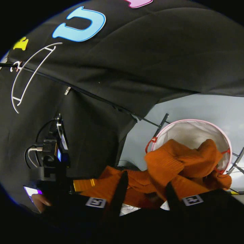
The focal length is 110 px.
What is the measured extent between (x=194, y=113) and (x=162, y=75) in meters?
0.476

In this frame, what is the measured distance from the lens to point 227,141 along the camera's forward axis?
234mm

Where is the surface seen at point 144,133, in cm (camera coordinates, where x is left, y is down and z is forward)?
(-26.1, 15.5, 123.7)

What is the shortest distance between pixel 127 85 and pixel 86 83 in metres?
0.339

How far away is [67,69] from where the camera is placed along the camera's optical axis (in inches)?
26.02

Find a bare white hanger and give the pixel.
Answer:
(30, 76)

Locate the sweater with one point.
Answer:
(184, 162)

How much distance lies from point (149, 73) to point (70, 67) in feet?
1.938

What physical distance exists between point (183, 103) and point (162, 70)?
1.604ft

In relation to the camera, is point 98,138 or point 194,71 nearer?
point 194,71

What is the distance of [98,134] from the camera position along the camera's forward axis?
1198 millimetres

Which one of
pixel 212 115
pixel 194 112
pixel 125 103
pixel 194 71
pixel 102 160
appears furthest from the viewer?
pixel 102 160

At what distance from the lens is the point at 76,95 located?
0.917 metres

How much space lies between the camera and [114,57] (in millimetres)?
574

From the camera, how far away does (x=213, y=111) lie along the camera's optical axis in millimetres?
639

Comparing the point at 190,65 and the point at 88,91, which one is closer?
the point at 190,65

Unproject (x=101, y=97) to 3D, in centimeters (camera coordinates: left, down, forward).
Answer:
(18.6, -24.8, 94.4)

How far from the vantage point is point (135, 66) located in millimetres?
632

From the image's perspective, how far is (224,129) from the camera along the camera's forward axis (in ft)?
1.716
